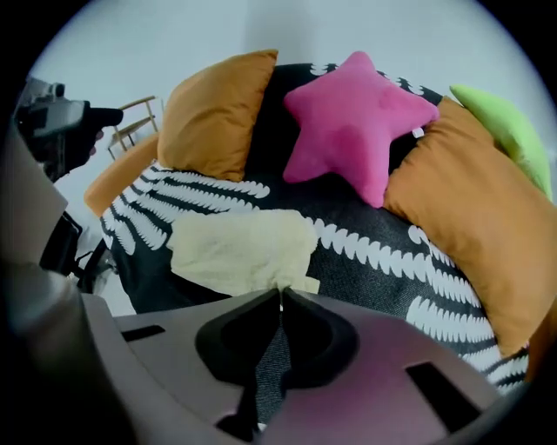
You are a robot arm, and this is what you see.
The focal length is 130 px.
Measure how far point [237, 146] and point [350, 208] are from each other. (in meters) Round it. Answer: 0.30m
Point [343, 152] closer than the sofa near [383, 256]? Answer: nope
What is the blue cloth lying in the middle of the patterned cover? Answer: The cloth is pale yellow, not blue.
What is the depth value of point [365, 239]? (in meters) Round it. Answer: 0.19m
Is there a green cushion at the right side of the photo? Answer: Yes, partly in view.
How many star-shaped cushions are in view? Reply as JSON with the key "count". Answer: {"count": 1}
